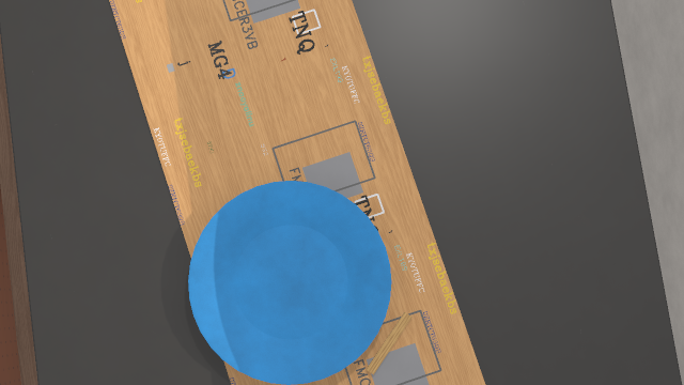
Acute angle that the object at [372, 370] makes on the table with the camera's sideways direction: 56°
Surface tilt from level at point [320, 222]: 21°
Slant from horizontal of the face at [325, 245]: 1°
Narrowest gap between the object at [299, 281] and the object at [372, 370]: 0.021 m
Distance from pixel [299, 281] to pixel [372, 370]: 0.120 m
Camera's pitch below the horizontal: 83°
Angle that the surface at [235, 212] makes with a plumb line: 65°
